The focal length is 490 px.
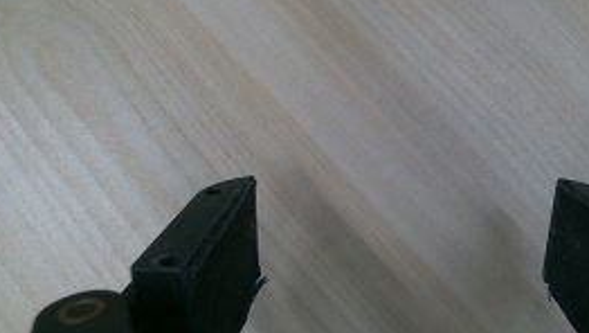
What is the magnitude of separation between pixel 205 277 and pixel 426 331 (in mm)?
64

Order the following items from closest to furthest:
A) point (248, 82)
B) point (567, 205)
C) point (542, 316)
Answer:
point (567, 205) → point (542, 316) → point (248, 82)

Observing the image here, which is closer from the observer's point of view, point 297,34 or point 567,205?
point 567,205

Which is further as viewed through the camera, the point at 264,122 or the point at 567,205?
the point at 264,122

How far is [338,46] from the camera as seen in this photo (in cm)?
12.7

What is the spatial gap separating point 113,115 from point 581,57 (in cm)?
12.1

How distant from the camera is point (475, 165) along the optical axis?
11.6cm

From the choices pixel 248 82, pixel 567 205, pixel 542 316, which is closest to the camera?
pixel 567 205

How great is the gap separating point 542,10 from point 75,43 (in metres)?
0.123

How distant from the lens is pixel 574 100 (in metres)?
0.116

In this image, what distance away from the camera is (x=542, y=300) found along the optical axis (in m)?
0.109

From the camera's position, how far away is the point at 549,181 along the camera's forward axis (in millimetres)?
113

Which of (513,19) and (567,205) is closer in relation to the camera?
(567,205)

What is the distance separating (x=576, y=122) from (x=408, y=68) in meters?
0.045

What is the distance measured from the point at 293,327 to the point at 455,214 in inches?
1.86

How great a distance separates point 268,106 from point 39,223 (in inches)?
2.51

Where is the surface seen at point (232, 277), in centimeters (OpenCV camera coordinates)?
(-1.0, 1.8, 8.2)

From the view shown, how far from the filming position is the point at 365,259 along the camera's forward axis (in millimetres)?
116

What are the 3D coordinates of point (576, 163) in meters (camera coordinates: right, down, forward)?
(0.070, -0.001, 0.113)

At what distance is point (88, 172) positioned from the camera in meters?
0.130

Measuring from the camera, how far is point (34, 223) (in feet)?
0.425

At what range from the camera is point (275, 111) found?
0.412 ft

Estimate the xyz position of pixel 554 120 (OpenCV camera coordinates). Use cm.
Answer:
(6.5, -1.2, 11.6)
